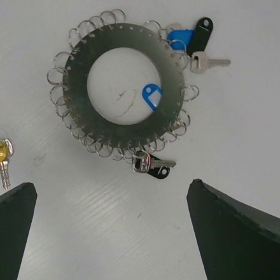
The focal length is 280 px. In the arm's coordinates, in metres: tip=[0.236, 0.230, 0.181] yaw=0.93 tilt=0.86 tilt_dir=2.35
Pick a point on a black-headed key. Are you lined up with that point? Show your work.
Black-headed key: pixel (152, 166)
Going straight down, the gripper lands at: (88, 165)
Offset right in the picture ≈ 0.075 m
Offset up in the picture ≈ -0.002 m
Picture right, in the arm's axes = (cos(yaw), sin(yaw)) = (cos(0.93), sin(0.93)) = (0.598, 0.802)
Picture up, in the arm's axes = (-sin(yaw), cos(yaw)) = (-0.802, 0.598)
Move = offset right · picture right + offset up · picture up = 0.075 · (0.598, 0.802) + (-0.002) · (-0.802, 0.598) = (0.046, 0.059) m
New position = tip + move = (0.236, 0.230) + (0.046, 0.059) = (0.282, 0.289) m
Distance to move = √(0.046² + 0.059²) = 0.075 m
Lined up (within 0.02 m)? 0.075 ≥ 0.02, so no
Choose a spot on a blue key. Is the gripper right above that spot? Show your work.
Blue key: pixel (179, 37)
Going straight down, the gripper lands at: (88, 165)
Offset right in the picture ≈ 0.106 m
Offset up in the picture ≈ 0.148 m
Picture right, in the arm's axes = (cos(yaw), sin(yaw)) = (cos(0.93), sin(0.93)) = (0.598, 0.802)
Picture up, in the arm's axes = (-sin(yaw), cos(yaw)) = (-0.802, 0.598)
Move = offset right · picture right + offset up · picture up = 0.106 · (0.598, 0.802) + 0.148 · (-0.802, 0.598) = (-0.055, 0.174) m
New position = tip + move = (0.236, 0.230) + (-0.055, 0.174) = (0.181, 0.404) m
Distance to move = √((-0.055)² + 0.174²) = 0.182 m
Lined up (within 0.02 m)? 0.182 ≥ 0.02, so no
